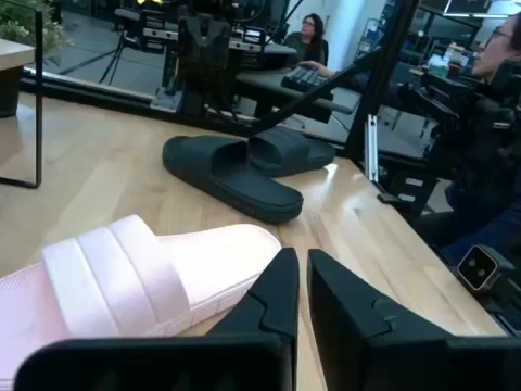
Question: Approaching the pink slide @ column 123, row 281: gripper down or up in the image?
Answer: down

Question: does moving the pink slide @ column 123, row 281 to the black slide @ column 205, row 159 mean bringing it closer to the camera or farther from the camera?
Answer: farther

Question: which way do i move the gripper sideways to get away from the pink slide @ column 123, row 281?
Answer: right

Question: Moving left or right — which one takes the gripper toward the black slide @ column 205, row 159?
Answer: left

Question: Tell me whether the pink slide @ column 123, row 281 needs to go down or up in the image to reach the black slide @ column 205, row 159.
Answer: up

